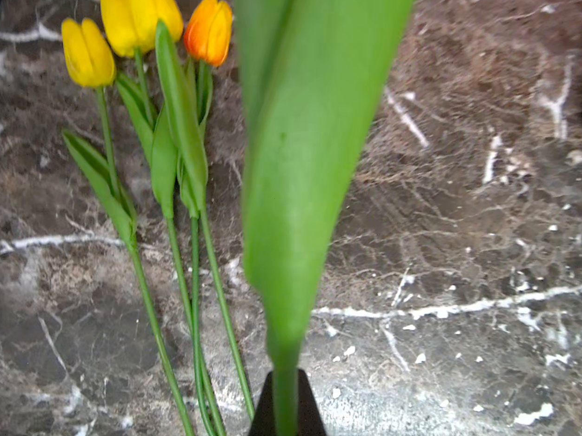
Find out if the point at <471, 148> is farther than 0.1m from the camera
Yes
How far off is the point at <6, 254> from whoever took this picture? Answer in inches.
9.5in
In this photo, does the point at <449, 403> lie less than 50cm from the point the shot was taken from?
Yes
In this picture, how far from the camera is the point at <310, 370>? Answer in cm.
24.3cm
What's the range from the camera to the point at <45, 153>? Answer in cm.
24.8cm
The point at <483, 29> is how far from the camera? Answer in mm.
266mm
